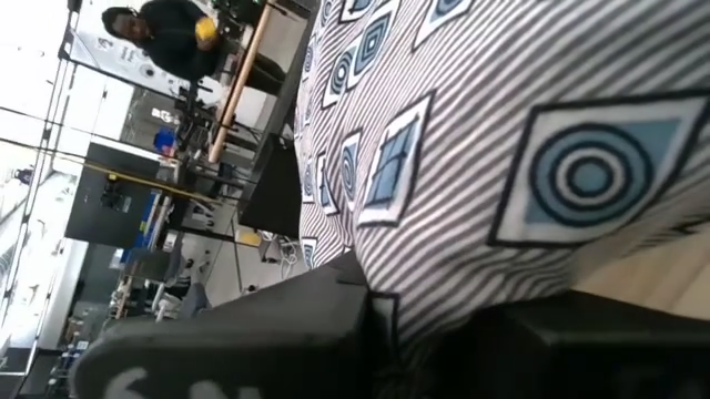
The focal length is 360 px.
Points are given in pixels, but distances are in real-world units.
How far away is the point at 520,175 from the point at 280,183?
88.07 inches

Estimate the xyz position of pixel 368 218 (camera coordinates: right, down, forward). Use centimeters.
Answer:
(0.2, 0.3, 7.2)

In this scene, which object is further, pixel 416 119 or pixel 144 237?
pixel 144 237

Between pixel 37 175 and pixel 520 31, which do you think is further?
pixel 37 175

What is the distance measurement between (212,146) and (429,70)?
8.572 ft

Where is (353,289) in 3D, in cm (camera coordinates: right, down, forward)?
(-0.1, 1.5, 6.4)

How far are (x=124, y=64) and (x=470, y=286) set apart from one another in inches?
172.14

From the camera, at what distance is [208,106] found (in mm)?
2856

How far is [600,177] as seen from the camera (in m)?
0.055

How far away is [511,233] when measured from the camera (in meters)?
0.058

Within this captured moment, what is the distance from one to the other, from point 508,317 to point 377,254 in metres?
0.026

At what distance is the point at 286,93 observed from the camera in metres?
2.321

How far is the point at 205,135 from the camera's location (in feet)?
8.514

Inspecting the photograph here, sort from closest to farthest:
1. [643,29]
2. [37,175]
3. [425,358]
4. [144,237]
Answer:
[643,29] < [425,358] < [144,237] < [37,175]

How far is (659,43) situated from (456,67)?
2.7 cm

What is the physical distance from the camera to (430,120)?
0.062 metres

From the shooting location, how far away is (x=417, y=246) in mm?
64

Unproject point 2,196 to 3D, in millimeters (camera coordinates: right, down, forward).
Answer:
(-3727, -60, 3736)

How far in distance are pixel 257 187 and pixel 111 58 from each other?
2552 mm

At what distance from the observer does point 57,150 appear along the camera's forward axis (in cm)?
378.7

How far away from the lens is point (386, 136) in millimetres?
72

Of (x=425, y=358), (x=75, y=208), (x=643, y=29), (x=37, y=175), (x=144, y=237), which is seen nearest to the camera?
(x=643, y=29)

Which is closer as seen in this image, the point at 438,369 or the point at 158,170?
the point at 438,369
